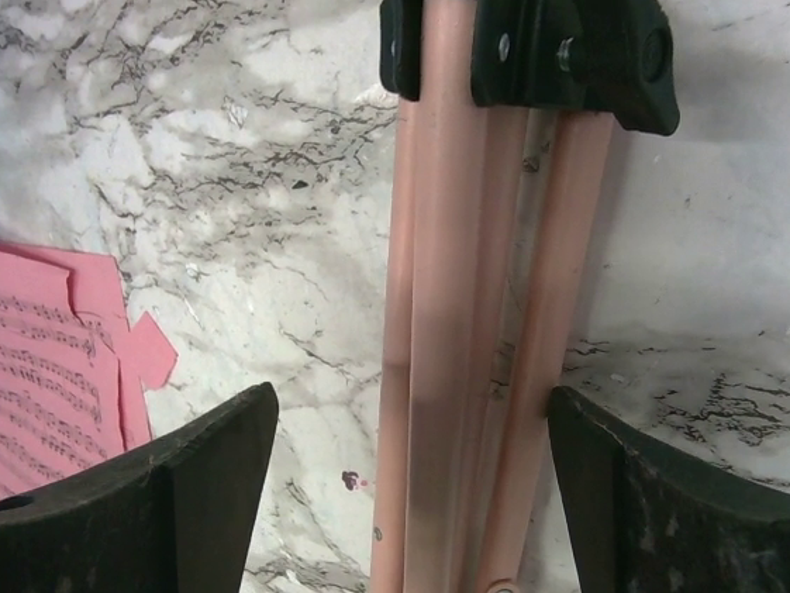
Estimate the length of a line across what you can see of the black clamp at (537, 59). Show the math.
Actual size ≈ 5.0 cm
Endpoints: (380, 59), (672, 59)
Apparent size = 672 − 380 = 292 px
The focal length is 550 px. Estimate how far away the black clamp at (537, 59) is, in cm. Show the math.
Depth = focal length × actual size ÷ apparent size = 550 × 5.0 ÷ 292 = 9.4 cm
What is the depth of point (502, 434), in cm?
14.7
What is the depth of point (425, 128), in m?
0.094
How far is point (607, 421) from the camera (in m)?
0.114
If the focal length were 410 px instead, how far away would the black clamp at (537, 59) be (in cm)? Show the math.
Depth = focal length × actual size ÷ apparent size = 410 × 5.0 ÷ 292 = 7.0 cm
